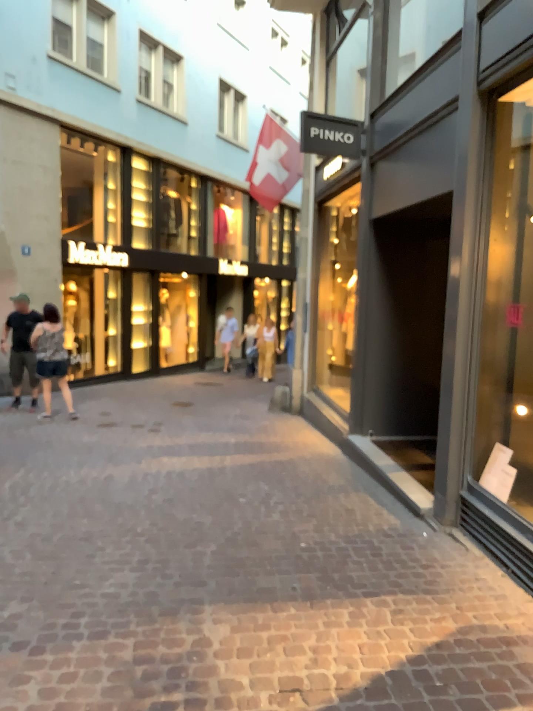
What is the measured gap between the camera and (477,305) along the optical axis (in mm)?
3855

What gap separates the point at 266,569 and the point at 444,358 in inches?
72.3

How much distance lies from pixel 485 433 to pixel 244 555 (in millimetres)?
1784

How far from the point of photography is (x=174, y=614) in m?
2.73

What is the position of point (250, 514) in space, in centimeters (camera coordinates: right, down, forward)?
(-11, 117, 423)

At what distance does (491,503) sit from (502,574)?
0.49 metres

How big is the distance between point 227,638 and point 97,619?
0.61m

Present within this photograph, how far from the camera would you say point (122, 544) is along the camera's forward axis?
361 centimetres

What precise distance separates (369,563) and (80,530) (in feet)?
6.01

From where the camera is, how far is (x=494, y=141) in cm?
376

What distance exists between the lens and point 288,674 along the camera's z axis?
226 cm

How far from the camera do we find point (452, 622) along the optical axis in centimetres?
267

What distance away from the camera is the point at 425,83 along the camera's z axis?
470 cm

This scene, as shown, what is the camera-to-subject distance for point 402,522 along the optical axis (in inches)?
160

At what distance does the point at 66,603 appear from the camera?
9.32ft

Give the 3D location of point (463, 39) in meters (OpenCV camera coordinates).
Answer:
(1.26, -1.96, 3.80)

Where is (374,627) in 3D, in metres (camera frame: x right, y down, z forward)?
(0.48, 1.22, 2.61)
